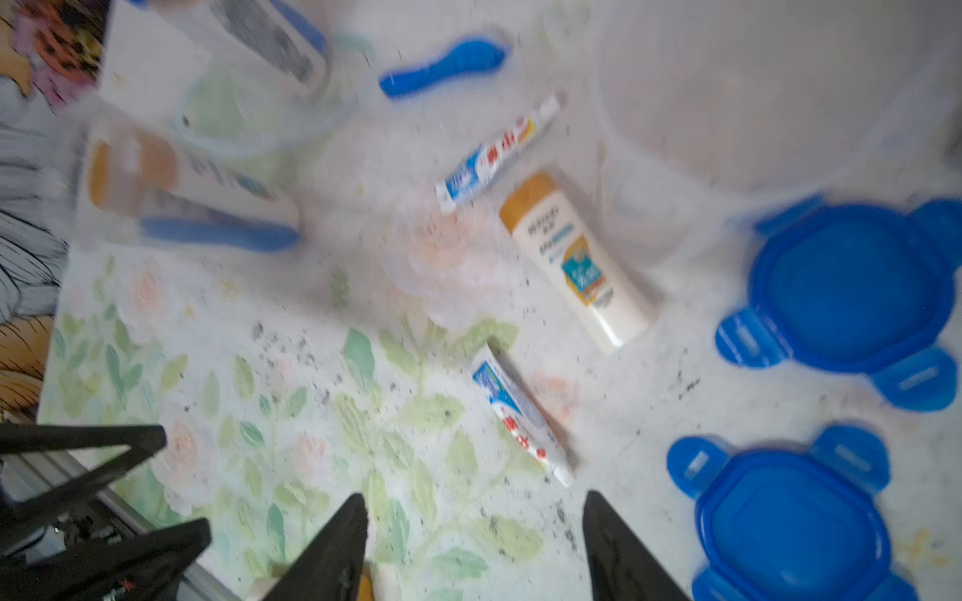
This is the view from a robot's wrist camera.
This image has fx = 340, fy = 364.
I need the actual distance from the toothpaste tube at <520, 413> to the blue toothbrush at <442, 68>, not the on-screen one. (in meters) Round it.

0.25 meters

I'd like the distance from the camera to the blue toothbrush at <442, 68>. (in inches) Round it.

10 inches

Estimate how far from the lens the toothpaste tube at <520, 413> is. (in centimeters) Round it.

24 centimeters

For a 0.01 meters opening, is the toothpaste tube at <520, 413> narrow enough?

no

